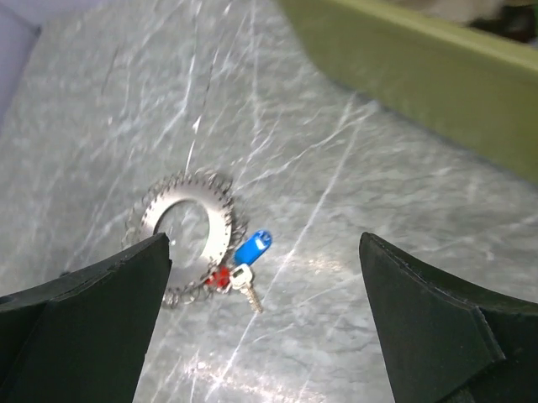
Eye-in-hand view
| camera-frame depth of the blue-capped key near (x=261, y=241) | 35 cm |
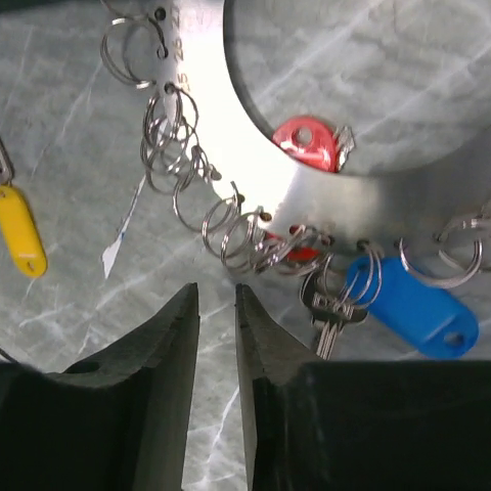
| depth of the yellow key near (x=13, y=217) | 19 cm |
